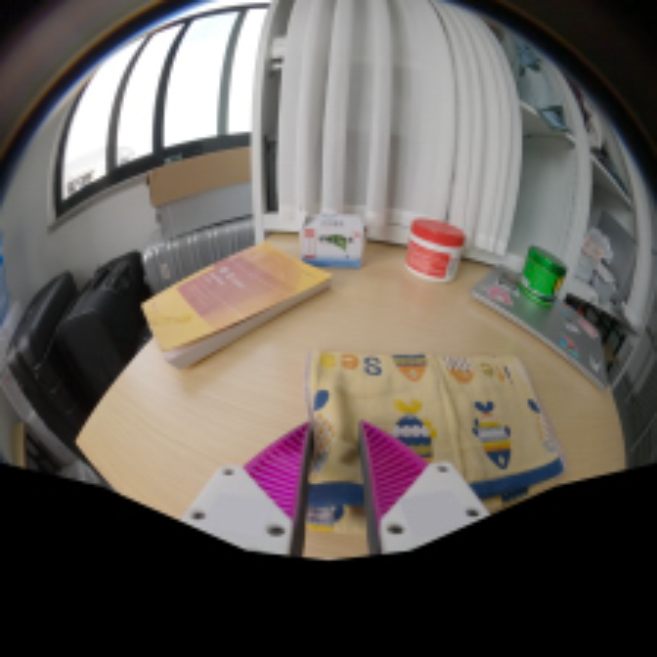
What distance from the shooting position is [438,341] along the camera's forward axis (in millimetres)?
287

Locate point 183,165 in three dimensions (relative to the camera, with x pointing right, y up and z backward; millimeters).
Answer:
(-417, 464, -530)

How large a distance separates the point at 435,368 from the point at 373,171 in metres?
0.35

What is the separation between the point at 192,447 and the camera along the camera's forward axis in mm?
173

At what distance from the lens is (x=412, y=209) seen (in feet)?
1.50

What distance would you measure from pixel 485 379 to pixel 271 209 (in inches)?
21.36

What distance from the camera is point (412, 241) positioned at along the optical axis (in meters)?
0.40

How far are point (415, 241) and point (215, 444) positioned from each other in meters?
0.39

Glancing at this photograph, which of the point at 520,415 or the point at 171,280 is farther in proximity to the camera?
the point at 171,280

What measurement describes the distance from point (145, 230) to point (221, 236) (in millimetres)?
398

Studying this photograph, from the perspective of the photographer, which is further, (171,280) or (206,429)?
(171,280)

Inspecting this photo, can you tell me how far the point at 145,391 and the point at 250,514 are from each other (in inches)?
8.60

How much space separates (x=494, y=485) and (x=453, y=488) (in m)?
0.12

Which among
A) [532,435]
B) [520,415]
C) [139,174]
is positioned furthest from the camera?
[139,174]

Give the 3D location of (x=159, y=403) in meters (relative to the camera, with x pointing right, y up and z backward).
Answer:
(-0.165, -0.074, -0.202)

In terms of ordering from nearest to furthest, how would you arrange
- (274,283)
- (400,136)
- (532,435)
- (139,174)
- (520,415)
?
(532,435) → (520,415) → (274,283) → (400,136) → (139,174)

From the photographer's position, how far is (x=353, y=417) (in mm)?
198

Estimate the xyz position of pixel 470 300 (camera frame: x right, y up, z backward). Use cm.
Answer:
(22.6, 4.4, -36.5)

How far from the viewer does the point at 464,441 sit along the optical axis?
0.584 ft

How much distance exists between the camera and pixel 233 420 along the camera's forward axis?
199mm

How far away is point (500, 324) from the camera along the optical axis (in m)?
0.32

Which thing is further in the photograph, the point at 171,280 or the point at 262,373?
the point at 171,280

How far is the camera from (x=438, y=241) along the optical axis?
1.191 feet
